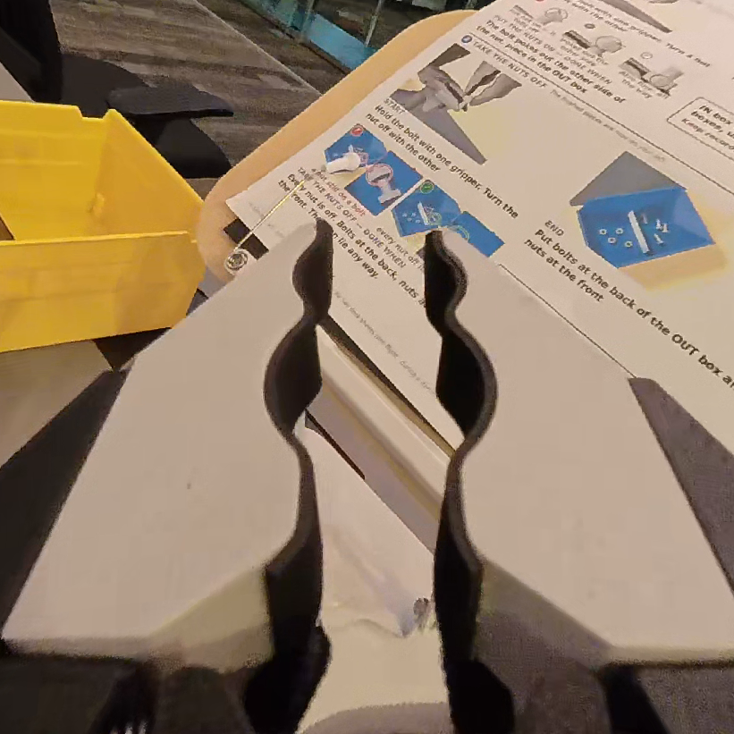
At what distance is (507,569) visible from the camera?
0.072 m

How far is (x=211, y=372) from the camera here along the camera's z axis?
95 mm

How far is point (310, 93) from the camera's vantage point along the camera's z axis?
3731 mm

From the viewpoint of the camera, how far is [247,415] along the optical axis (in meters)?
0.089

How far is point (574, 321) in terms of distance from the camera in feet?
1.094

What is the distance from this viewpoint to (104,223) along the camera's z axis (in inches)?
26.84
